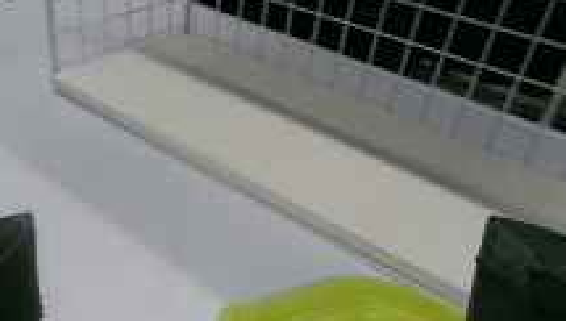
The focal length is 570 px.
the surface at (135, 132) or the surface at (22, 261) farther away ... the surface at (135, 132)
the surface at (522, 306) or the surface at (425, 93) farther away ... the surface at (425, 93)
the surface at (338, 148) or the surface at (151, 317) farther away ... the surface at (338, 148)
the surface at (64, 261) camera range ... 11.1 inches
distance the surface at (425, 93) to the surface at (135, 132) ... 9.7 inches
